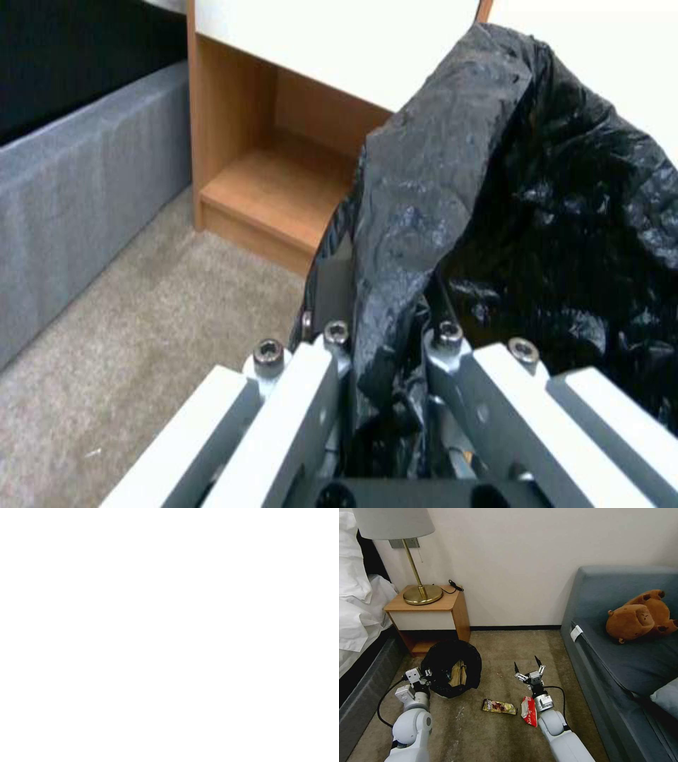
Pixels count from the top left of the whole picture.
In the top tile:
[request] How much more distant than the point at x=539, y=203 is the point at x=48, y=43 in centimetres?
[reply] 22.0 cm
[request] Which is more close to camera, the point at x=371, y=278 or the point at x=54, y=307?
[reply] The point at x=371, y=278
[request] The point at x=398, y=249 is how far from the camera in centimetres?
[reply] 10.2 cm
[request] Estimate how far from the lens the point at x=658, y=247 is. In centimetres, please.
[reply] 17.3 cm
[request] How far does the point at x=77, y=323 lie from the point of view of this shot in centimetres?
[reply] 48.1 cm
